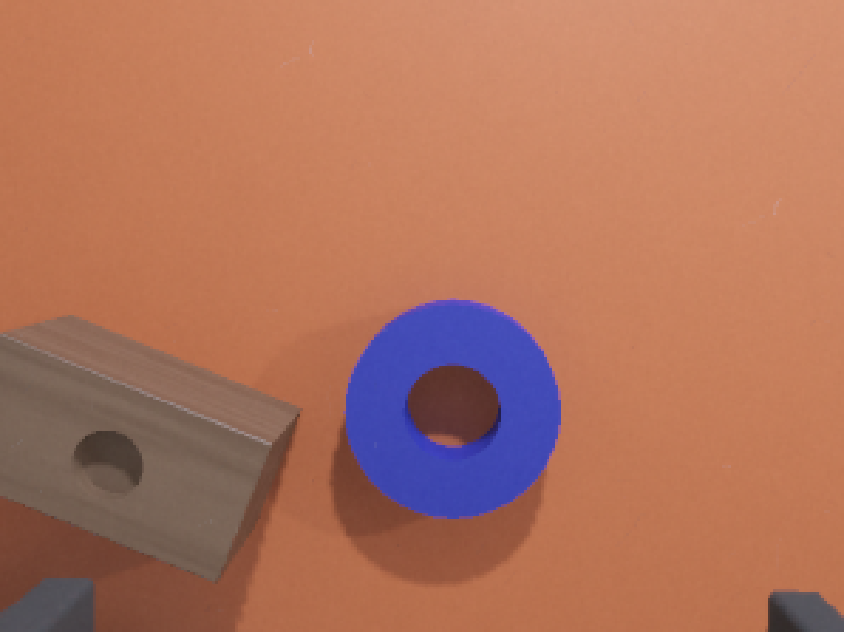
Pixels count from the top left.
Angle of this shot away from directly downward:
7°
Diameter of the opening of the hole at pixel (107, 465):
0.8 in
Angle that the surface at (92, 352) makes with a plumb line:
0°
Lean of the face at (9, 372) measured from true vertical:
90°
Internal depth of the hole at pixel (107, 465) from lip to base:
0.3 in
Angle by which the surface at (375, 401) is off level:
0°
